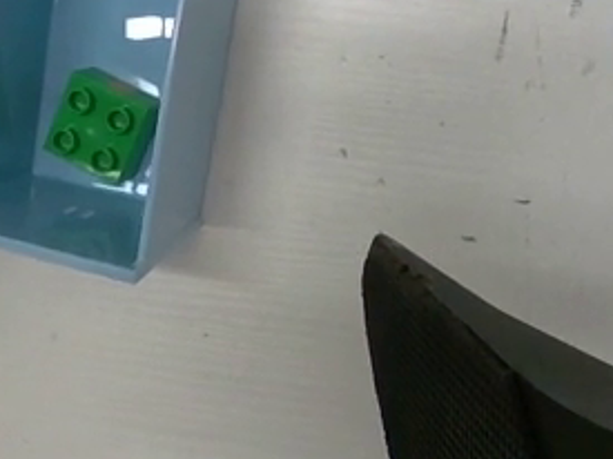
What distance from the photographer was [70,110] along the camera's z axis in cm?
30.1

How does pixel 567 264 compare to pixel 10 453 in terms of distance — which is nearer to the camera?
pixel 567 264

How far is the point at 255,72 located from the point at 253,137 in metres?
0.024

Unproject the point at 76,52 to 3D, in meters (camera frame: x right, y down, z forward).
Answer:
(-0.086, -0.067, 0.317)

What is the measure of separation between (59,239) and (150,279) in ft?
0.239

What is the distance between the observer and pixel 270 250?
1.074ft

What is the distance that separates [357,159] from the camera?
315 mm

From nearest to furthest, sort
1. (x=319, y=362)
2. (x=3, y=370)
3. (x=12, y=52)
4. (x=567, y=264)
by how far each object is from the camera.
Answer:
(x=12, y=52) → (x=567, y=264) → (x=319, y=362) → (x=3, y=370)

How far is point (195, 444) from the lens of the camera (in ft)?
1.147

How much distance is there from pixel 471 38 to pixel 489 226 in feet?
0.212

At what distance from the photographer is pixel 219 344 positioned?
13.33 inches

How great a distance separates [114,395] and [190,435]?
3.4 centimetres

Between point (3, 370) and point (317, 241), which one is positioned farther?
point (3, 370)

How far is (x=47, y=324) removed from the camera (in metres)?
0.348

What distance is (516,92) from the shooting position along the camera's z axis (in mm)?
303

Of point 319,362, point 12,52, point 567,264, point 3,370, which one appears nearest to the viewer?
point 12,52

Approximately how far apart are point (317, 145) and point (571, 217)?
89 mm

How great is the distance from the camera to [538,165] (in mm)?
307

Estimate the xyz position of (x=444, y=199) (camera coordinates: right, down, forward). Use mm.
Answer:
(47, -11, 314)

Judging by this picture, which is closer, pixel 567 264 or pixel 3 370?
pixel 567 264

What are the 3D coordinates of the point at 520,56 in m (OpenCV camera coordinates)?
(0.070, -0.058, 0.300)

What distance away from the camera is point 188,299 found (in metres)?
0.336

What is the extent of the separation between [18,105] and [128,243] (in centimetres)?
7.5
